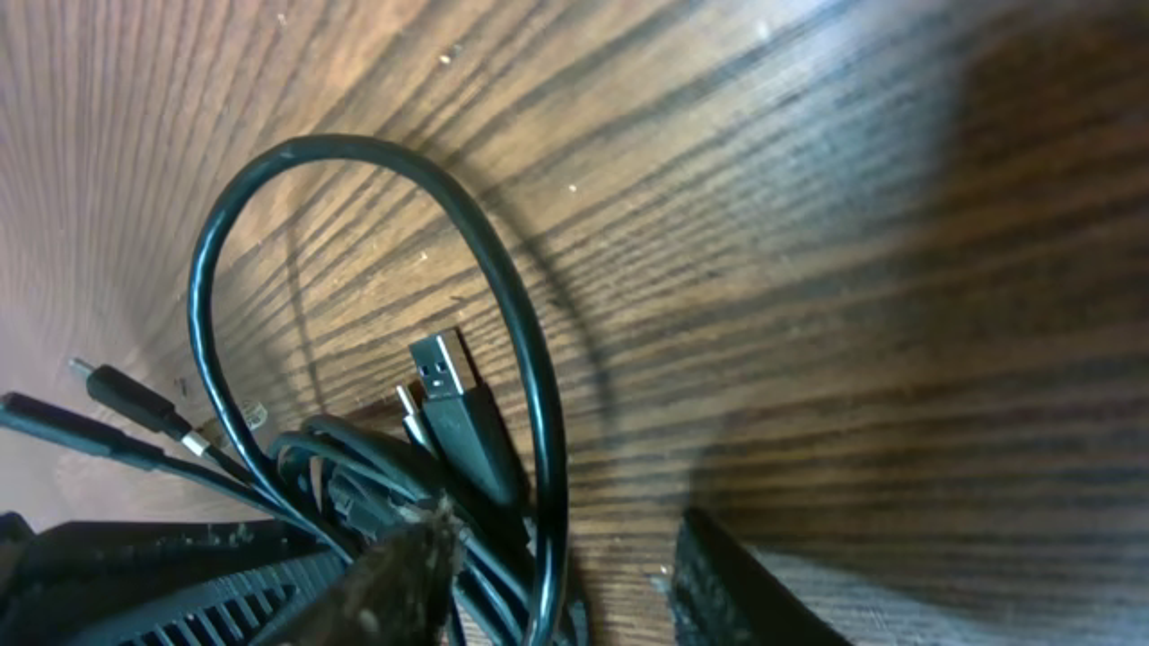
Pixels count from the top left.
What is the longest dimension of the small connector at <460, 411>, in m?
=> 0.039 m
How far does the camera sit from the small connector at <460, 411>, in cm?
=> 12.0 cm
